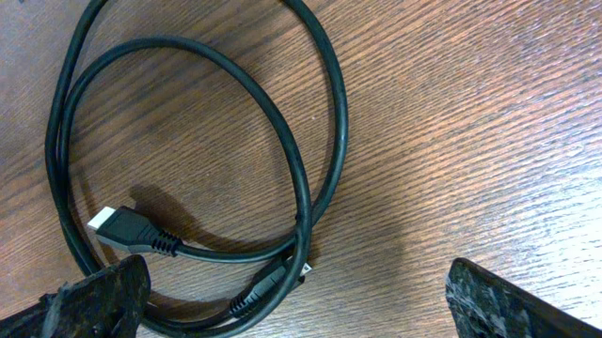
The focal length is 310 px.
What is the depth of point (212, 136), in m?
0.156
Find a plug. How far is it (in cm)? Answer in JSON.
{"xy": [126, 230], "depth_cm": 16.1}
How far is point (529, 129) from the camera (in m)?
0.108
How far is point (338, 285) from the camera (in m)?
0.136
